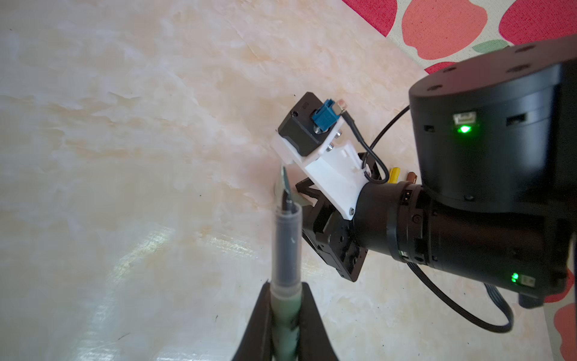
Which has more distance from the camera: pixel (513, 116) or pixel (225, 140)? Pixel (225, 140) is farther.
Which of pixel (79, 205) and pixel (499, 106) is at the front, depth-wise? Pretty sure it's pixel (499, 106).
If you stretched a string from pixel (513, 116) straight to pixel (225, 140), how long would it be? roughly 9.4 inches
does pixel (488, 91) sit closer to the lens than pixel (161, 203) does yep
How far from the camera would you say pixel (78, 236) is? Pixel (78, 236) sits about 6.9 inches away.
